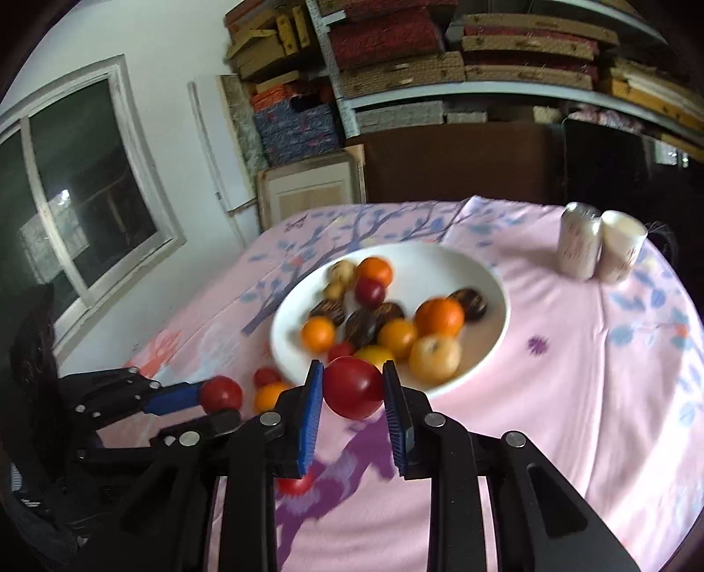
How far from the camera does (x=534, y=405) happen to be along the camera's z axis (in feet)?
0.579

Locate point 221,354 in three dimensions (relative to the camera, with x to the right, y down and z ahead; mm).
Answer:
(-174, 72, 322)

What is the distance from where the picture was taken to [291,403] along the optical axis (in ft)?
0.291

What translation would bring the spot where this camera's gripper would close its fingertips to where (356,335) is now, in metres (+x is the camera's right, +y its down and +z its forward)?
(0.001, -0.004, 0.123)

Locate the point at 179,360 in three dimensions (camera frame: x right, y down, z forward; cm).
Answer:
(-25.3, 8.8, 32.8)

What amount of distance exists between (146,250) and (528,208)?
1.465 meters

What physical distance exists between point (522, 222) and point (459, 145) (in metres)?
0.670

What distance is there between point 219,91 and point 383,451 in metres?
1.660

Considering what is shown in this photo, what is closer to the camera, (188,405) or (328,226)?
(188,405)

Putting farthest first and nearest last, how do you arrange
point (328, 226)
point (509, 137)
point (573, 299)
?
1. point (509, 137)
2. point (328, 226)
3. point (573, 299)

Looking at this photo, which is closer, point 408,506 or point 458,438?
point 458,438

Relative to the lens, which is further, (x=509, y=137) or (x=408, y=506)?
(x=509, y=137)

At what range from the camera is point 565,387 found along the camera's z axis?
0.176 meters

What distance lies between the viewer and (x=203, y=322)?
388 millimetres

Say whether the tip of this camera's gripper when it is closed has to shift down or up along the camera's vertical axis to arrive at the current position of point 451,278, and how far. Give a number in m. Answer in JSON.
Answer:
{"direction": "up", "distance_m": 0.063}

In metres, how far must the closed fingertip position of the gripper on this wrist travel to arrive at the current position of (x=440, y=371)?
0.098

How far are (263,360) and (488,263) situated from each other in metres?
0.317

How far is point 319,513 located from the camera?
0.155m

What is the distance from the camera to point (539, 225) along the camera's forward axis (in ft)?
1.247

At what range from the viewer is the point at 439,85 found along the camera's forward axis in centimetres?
75.9

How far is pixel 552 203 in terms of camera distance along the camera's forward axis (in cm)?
79.4

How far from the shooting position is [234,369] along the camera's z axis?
0.975 ft

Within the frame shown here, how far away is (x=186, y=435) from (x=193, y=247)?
137.5 cm

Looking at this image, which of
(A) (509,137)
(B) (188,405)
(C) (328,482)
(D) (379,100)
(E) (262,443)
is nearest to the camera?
(E) (262,443)

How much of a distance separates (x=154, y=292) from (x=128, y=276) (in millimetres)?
160

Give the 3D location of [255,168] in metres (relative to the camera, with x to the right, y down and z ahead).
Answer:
(-0.573, -0.762, 1.368)

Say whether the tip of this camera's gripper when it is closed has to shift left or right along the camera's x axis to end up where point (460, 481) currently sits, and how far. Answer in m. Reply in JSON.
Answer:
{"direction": "right", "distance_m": 0.025}
